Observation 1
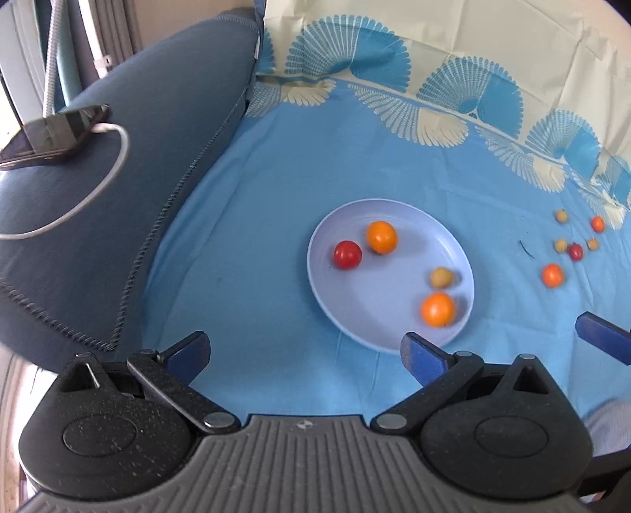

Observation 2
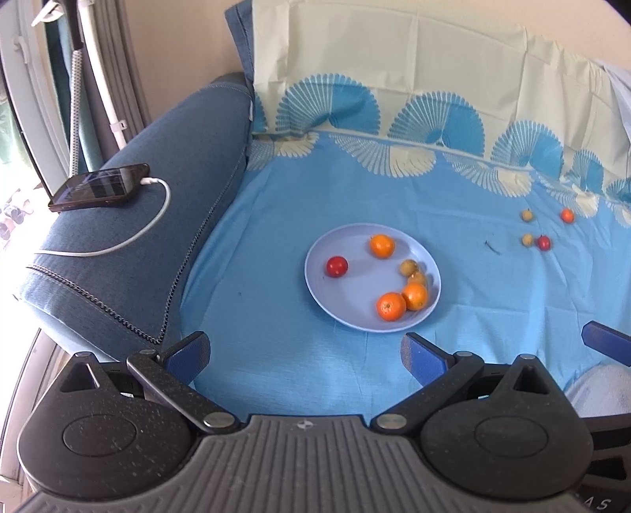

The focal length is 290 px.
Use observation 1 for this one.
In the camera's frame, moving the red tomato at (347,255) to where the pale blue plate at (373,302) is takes 2.8 centimeters right, 4.9 centimeters down and 0.5 centimeters back.
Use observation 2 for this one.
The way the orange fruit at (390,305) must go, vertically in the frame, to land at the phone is up.
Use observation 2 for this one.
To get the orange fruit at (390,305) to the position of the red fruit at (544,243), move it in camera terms 36.6 centimeters right, 9.2 centimeters up and 9.2 centimeters forward.
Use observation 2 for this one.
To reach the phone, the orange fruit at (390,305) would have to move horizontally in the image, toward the left.
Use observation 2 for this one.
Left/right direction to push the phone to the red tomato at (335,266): right.
